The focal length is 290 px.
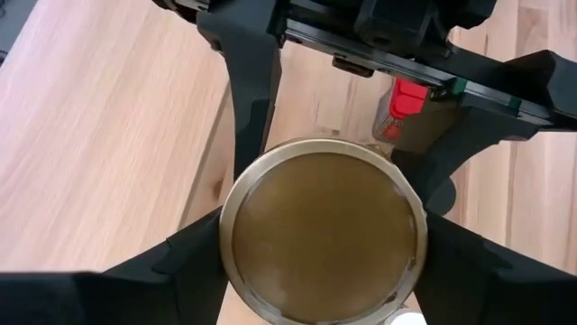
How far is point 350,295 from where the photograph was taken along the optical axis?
84 millimetres

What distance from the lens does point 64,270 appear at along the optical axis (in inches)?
8.34

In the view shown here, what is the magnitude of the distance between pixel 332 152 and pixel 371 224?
23mm

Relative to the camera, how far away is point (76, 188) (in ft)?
0.741

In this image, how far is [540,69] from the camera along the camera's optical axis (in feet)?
0.335

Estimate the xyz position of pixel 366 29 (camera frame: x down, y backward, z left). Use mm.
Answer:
(-46, -98, -25)

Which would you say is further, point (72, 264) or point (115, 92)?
point (115, 92)

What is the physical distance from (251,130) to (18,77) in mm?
263

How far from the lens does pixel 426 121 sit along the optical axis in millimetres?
130

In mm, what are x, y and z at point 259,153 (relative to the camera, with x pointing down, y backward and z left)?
(-5, -120, 13)

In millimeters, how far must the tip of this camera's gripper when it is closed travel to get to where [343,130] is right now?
294

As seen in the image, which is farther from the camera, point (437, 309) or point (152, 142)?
point (152, 142)

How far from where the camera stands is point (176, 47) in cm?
25.3

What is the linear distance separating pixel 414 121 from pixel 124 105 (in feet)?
0.732

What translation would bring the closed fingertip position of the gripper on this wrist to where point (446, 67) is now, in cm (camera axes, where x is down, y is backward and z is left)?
(-5.8, -0.6, -5.2)

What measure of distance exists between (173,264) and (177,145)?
18.7 centimetres

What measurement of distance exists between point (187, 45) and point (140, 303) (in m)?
0.250

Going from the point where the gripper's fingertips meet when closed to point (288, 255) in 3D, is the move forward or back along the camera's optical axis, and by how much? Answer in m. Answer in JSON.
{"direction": "back", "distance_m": 0.025}

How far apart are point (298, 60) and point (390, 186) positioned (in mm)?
366

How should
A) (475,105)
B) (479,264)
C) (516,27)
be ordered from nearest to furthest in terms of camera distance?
(479,264) < (475,105) < (516,27)

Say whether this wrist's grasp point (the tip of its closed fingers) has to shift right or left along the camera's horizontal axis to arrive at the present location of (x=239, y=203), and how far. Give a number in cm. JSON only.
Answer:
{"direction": "left", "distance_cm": 2.5}

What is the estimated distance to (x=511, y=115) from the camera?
10.4 cm

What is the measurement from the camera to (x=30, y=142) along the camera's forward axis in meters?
0.235

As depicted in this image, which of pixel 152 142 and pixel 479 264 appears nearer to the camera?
pixel 479 264

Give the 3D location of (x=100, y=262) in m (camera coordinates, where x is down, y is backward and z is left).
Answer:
(0.071, -0.213, 0.140)

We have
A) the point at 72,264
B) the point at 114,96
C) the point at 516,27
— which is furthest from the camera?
the point at 516,27

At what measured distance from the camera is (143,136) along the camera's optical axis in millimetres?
234
